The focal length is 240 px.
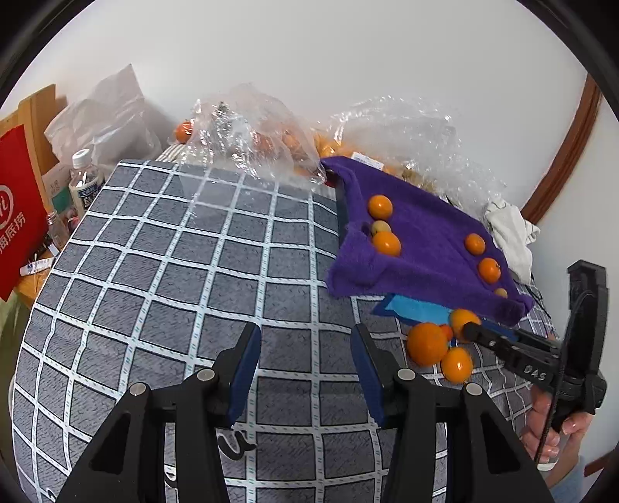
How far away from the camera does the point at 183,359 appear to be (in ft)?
0.433

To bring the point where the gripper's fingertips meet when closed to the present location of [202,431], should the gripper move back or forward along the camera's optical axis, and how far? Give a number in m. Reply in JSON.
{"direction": "back", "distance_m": 0.082}

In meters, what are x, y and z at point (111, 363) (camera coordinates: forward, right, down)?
(0.106, -0.126, 0.062)

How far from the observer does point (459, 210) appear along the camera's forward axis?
0.375 metres

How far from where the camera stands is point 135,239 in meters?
0.175

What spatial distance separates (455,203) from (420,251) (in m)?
0.219

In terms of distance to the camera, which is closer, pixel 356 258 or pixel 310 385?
pixel 310 385

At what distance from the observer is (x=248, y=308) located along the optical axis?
0.174m

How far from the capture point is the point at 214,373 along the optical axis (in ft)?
0.241

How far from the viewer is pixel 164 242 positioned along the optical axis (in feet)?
0.606

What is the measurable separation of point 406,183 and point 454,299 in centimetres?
21.3

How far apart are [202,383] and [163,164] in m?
0.270

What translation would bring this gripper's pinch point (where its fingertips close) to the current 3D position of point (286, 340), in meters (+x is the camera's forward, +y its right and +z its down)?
(0.036, -0.013, 0.017)

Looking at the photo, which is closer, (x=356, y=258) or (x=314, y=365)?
(x=314, y=365)

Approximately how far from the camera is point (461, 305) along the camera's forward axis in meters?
0.238

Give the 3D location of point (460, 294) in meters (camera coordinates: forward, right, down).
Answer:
(0.228, 0.175, 0.029)

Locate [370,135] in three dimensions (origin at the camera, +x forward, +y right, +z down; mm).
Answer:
(378, 120, -245)

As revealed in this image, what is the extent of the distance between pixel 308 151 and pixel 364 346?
286 mm

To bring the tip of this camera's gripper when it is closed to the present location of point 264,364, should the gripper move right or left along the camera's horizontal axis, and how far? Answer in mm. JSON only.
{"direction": "left", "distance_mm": 28}

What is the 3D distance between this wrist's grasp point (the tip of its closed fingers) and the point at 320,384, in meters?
0.051

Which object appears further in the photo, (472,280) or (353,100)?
(353,100)

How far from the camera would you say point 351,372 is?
0.162m

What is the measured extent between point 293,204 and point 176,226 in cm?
13.2

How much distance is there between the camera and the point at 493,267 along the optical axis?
0.941 feet

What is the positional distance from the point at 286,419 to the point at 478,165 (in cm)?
58.7

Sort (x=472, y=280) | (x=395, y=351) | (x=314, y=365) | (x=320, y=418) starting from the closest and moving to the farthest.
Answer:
(x=320, y=418) < (x=314, y=365) < (x=395, y=351) < (x=472, y=280)

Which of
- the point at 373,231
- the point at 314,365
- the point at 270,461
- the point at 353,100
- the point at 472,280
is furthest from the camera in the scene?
the point at 353,100
